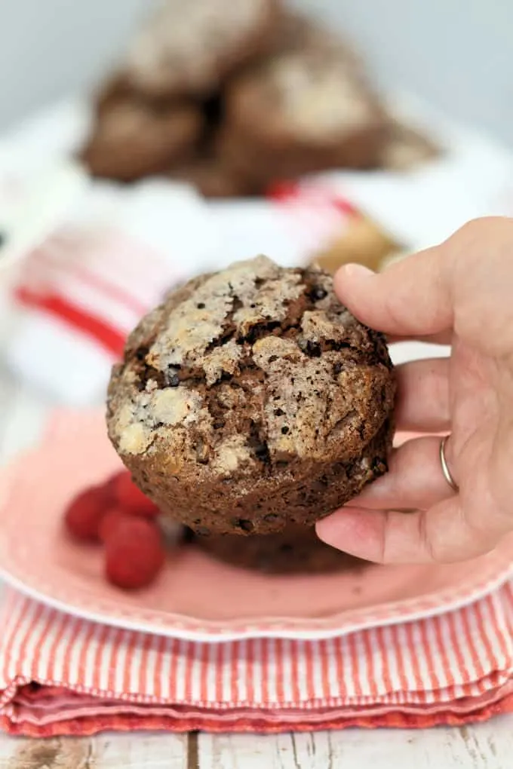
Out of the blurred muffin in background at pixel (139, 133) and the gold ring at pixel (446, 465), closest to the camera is the gold ring.
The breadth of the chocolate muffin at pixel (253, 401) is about 83mm.
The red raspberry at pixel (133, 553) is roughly 19mm across.
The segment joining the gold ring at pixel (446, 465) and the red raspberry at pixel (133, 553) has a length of 101mm.
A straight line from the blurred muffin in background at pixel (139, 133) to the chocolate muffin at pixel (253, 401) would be 347mm long.
